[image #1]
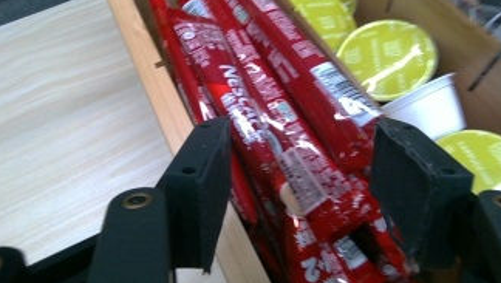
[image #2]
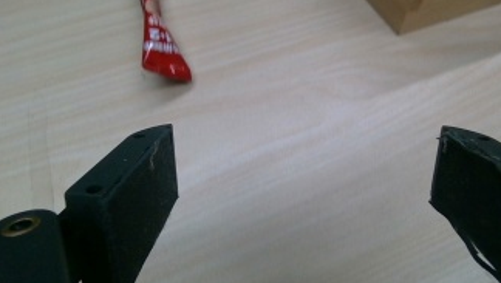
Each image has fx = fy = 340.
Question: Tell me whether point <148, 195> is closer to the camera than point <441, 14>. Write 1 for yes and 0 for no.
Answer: 1

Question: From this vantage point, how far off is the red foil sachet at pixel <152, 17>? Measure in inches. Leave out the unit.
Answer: 7.6

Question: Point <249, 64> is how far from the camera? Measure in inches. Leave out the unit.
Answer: 7.8

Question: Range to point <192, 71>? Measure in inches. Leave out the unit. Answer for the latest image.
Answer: 7.8

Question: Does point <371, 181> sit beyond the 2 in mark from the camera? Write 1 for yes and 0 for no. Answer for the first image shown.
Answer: 1

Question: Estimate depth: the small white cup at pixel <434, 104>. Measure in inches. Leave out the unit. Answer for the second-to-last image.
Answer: 6.0

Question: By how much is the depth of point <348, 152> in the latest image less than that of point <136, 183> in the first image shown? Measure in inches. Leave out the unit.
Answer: 1.8

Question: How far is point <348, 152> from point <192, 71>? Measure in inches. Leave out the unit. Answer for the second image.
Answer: 4.0

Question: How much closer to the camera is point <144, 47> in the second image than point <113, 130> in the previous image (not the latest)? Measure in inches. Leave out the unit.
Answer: 1.7

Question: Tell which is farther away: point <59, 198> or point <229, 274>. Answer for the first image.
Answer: point <59, 198>

